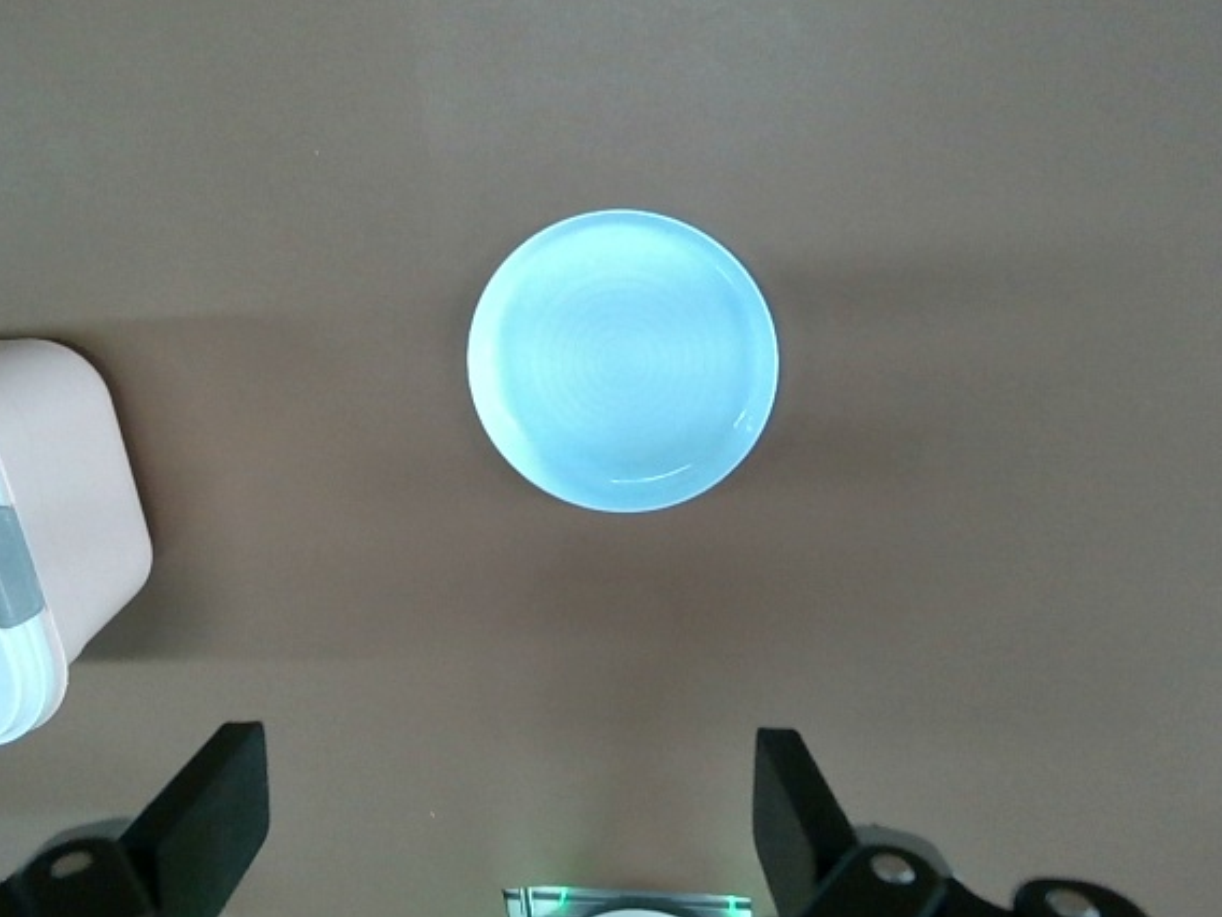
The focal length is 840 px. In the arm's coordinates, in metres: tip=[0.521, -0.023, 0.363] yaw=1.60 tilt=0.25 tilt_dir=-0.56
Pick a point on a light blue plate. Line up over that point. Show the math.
Light blue plate: pixel (622, 345)
Spot straight below the gripper: (634, 355)
Offset right in the image ≈ -0.007 m
Offset up in the image ≈ 0.006 m
Image right, in the arm's axes = (cos(yaw), sin(yaw)) = (cos(1.60), sin(1.60)) = (-0.029, 1.000)
Image up, in the arm's axes = (-sin(yaw), cos(yaw)) = (-1.000, -0.029)
Move = offset right · image right + offset up · image up = -0.007 · (-0.029, 1.000) + 0.006 · (-1.000, -0.029) = (-0.006, -0.007) m
Target = tip + move = (0.521, -0.023) + (-0.006, -0.007) = (0.515, -0.030) m
Distance to move = √((-0.006)² + (-0.007)²) = 0.009 m
Already lined up (within 0.02 m)? 0.009 < 0.02, so yes
